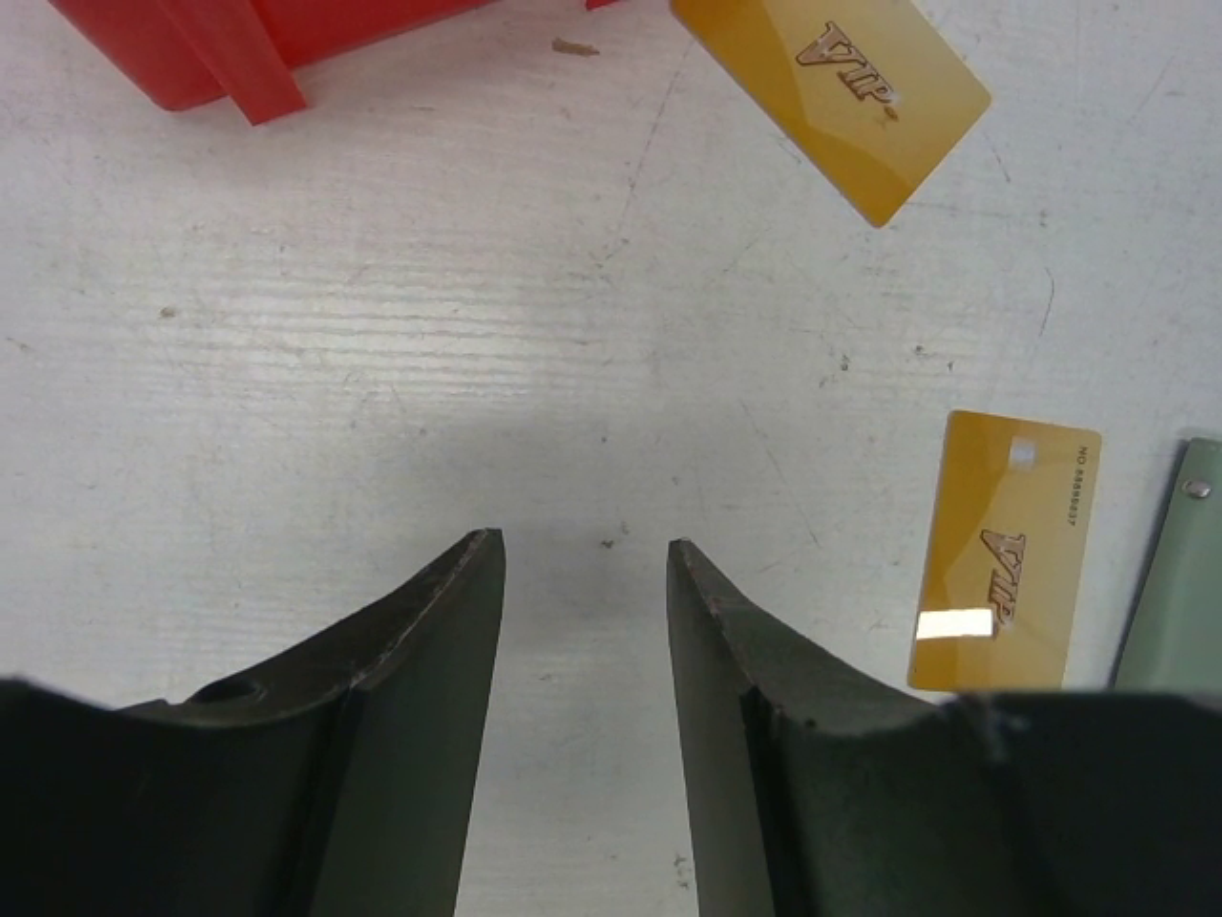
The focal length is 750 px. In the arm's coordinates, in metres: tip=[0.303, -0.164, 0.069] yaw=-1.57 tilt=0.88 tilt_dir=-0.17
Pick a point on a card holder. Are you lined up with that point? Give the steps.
Card holder: pixel (1165, 593)
Going straight down, the gripper lands at: (551, 525)
Offset right in the picture ≈ 0.189 m
Offset up in the picture ≈ -0.022 m
Picture right, in the arm's axes = (cos(yaw), sin(yaw)) = (cos(-1.57), sin(-1.57)) = (0.001, -1.000)
Picture up, in the arm's axes = (-sin(yaw), cos(yaw)) = (1.000, 0.001)
Move = offset right × picture right + offset up × picture up = 0.189 × (0.001, -1.000) + (-0.022) × (1.000, 0.001) = (-0.022, -0.189) m
Target = tip + move = (0.303, -0.164) + (-0.022, -0.189) = (0.281, -0.353) m
Distance to move = √((-0.022)² + (-0.189)²) = 0.190 m
Lined up (within 0.02 m)? 0.190 ≥ 0.02, so no
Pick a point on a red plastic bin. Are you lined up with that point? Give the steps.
Red plastic bin: pixel (249, 39)
Going straight down, the gripper lands at: (551, 525)
Offset right in the picture ≈ -0.065 m
Offset up in the picture ≈ 0.101 m
Picture right, in the arm's axes = (cos(yaw), sin(yaw)) = (cos(-1.57), sin(-1.57)) = (0.001, -1.000)
Picture up, in the arm's axes = (-sin(yaw), cos(yaw)) = (1.000, 0.001)
Move = offset right × picture right + offset up × picture up = -0.065 × (0.001, -1.000) + 0.101 × (1.000, 0.001) = (0.101, 0.065) m
Target = tip + move = (0.303, -0.164) + (0.101, 0.065) = (0.404, -0.099) m
Distance to move = √(0.101² + 0.065²) = 0.120 m
Lined up (within 0.02 m)? 0.120 ≥ 0.02, so no
